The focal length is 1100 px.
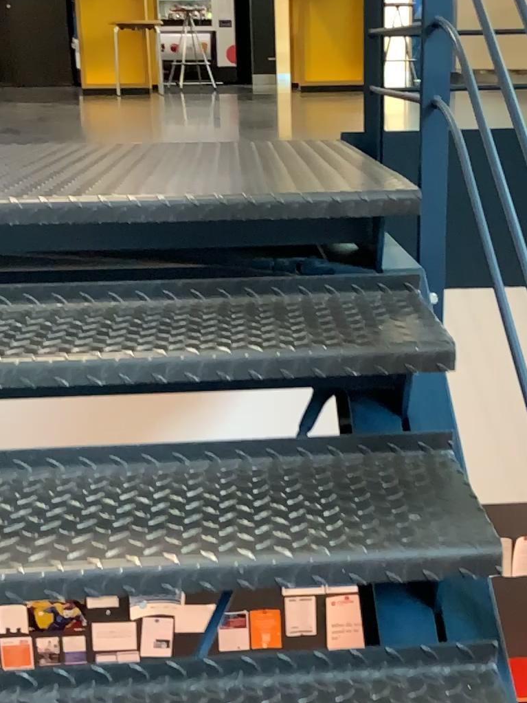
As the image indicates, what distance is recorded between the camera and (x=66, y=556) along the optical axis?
129cm

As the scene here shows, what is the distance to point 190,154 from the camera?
235cm

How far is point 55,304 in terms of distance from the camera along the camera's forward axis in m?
1.75

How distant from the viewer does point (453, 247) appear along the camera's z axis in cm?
170

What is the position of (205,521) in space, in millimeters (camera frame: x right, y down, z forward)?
(-72, 211, 1369)

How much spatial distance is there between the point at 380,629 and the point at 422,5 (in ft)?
3.71

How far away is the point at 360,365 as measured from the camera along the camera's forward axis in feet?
4.98

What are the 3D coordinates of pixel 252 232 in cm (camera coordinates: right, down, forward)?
(-2, -19, 178)

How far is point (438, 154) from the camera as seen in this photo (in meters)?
1.81

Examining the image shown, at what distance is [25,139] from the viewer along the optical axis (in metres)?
2.78

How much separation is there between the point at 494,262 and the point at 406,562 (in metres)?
0.50

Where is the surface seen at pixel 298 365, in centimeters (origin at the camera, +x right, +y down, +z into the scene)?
(5, 2, 152)

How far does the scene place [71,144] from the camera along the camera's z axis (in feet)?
8.76

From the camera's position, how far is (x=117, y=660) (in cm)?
133
